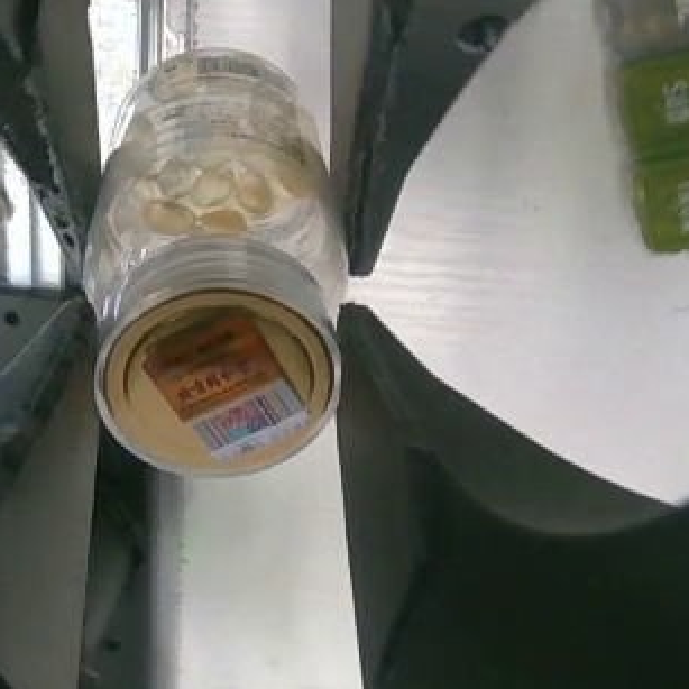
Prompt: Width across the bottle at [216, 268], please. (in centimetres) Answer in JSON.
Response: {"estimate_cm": 4.8}

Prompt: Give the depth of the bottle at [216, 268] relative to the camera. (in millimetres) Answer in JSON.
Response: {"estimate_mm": 137}

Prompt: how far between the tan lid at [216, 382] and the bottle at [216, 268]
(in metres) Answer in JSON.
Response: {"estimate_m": 0.019}

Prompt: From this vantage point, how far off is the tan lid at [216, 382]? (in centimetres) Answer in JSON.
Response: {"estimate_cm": 14.0}

